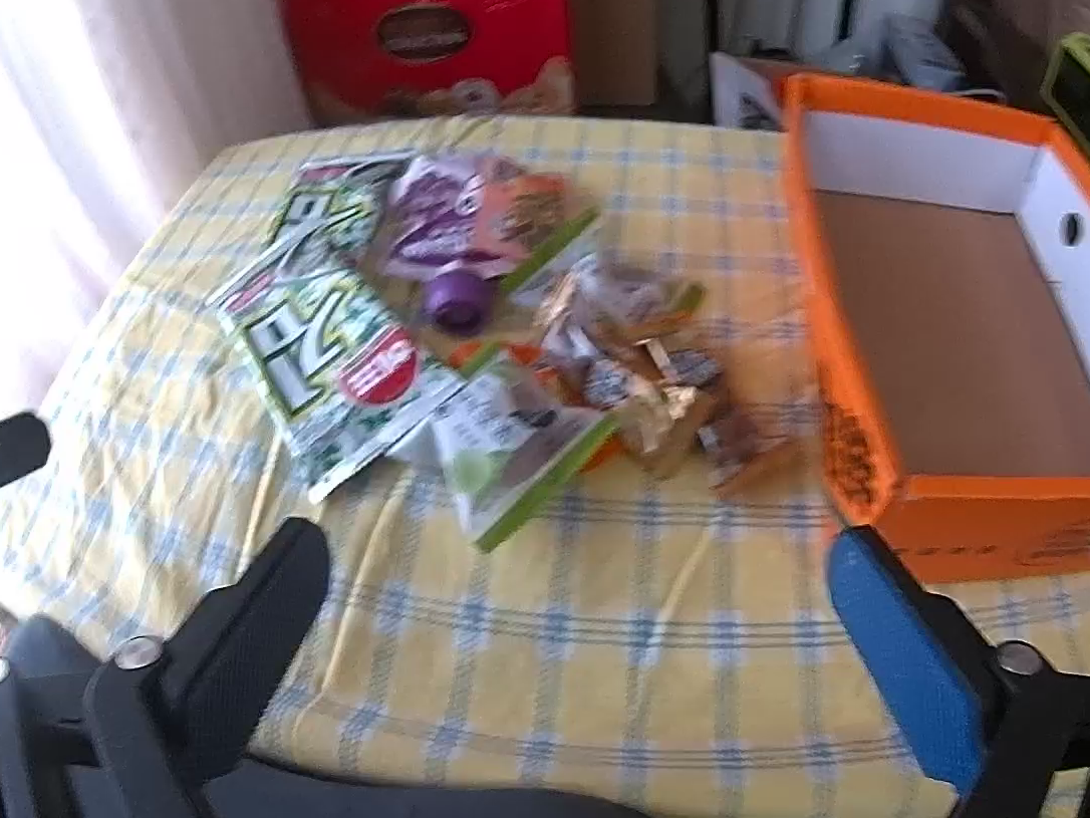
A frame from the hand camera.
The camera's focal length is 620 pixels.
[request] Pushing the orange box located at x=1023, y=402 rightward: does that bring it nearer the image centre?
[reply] No.
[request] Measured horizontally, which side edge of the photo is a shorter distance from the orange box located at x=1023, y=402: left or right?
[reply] Right.
